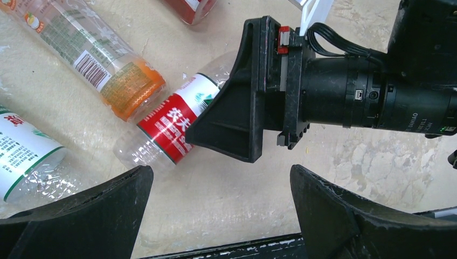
Prompt: Ignoring left-right and up-down, how far ahead of the fingers along the tool axis is the bottle near (x=62, y=22) in centimetres? Format: JSON
Response: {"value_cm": 13.8}

Prompt: Align with the bottle near (x=62, y=22): left or right? Format: JSON
Response: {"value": "left"}

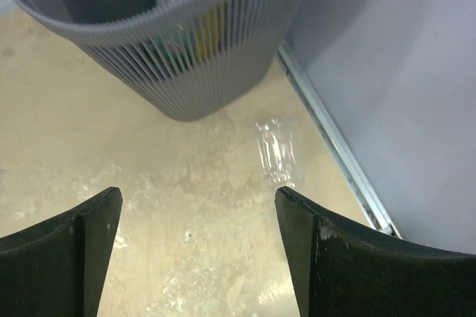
Prompt: Ignoring left-right and up-down, how far ahead of the fingers along the tool axis is the bin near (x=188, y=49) in centimetres? Format: JSON
Response: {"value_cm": 11.3}

